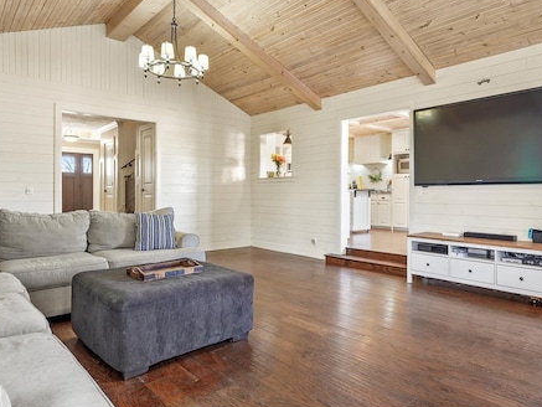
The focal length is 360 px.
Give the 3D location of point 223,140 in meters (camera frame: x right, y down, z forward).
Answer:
(-0.92, -1.24, 7.21)

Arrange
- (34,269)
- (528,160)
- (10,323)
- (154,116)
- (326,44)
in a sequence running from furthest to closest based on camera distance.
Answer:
(154,116), (326,44), (528,160), (34,269), (10,323)

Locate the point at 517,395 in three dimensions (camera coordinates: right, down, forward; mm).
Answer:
(1358, 1052, 1922)

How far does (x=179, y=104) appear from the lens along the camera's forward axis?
6.60m

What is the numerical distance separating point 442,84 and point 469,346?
3.33 meters

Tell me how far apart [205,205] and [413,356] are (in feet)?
17.0

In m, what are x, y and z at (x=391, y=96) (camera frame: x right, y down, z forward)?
(1.74, -1.55, 5.10)

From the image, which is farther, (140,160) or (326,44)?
(140,160)

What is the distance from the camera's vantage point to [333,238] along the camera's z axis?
594 centimetres

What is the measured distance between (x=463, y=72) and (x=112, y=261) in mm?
4503

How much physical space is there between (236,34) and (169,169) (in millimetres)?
2606

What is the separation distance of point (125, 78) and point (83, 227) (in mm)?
3128

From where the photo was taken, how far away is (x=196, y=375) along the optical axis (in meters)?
2.24

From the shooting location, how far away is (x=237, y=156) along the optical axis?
7.44m

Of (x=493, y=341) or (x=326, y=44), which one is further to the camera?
(x=326, y=44)

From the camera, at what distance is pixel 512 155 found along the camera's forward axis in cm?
385

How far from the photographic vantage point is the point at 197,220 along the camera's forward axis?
6905mm

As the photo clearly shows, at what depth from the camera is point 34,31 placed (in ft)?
17.0

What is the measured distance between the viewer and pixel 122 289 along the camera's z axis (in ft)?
7.67

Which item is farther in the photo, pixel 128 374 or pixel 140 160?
pixel 140 160

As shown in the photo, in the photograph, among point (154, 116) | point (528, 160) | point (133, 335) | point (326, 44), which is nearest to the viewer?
point (133, 335)

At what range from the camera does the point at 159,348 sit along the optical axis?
7.54 feet

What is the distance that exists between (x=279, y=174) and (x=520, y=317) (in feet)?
15.6
